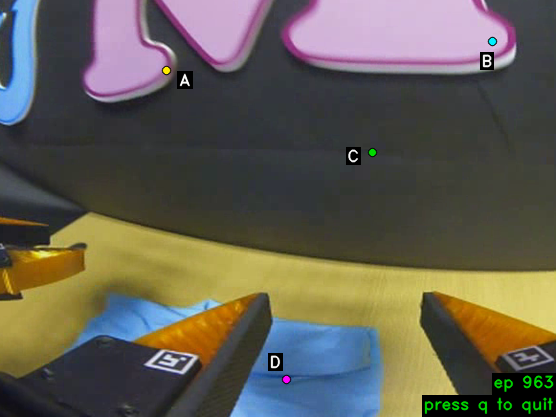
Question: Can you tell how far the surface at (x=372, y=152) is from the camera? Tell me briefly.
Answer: Depth: 9.9 in.

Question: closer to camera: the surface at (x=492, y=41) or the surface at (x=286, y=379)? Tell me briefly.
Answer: The surface at (x=492, y=41), by the look of it.

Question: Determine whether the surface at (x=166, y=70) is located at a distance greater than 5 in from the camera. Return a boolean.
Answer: true

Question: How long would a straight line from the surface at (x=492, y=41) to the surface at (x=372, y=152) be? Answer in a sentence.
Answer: I'd say 5.7 in.

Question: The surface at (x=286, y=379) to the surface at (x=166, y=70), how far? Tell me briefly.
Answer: Roughly 14.5 in in a straight line.

